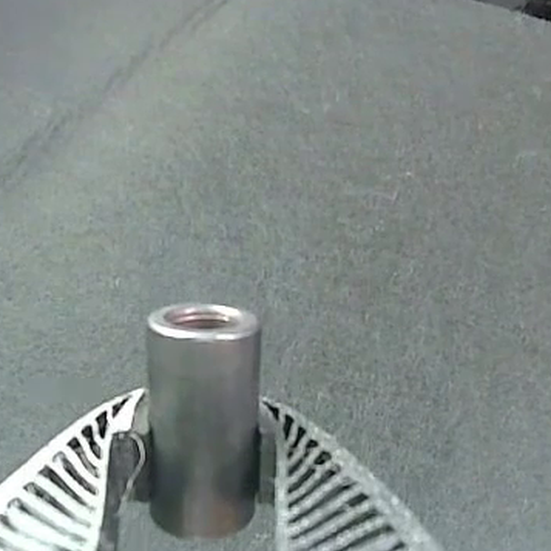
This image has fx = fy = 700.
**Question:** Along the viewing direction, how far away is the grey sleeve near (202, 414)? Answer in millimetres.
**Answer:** About 116 millimetres.

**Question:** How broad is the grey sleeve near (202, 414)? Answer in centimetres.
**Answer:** The grey sleeve near (202, 414): about 1.9 centimetres.

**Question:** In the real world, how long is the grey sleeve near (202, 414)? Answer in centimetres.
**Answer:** Somewhere around 4.1 centimetres.

